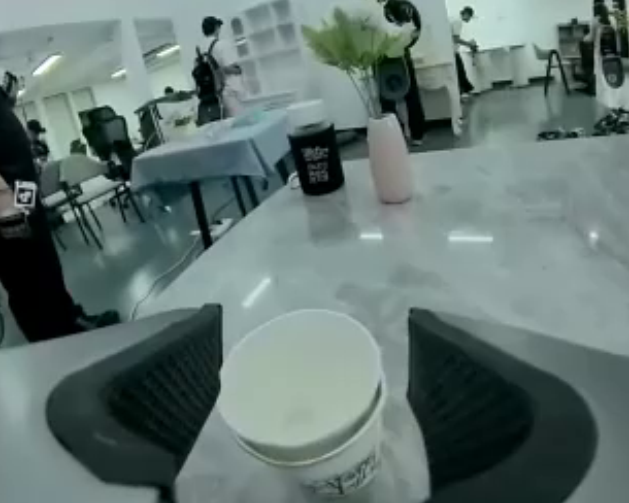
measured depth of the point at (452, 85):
269.2 centimeters.
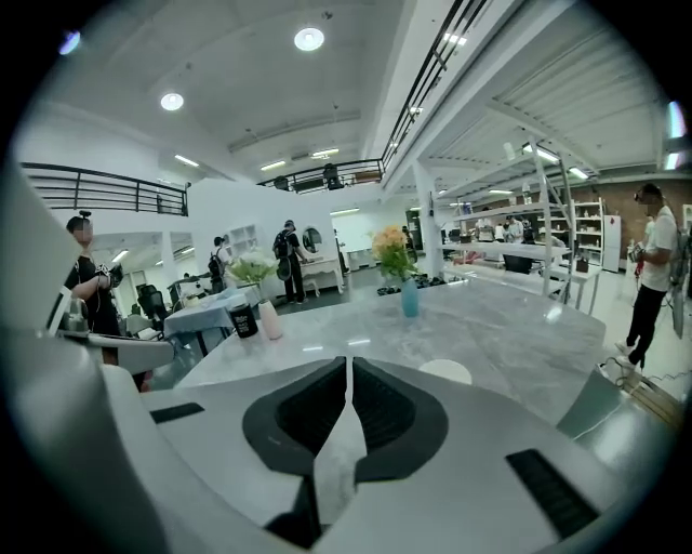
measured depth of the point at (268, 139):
416.2 centimeters.
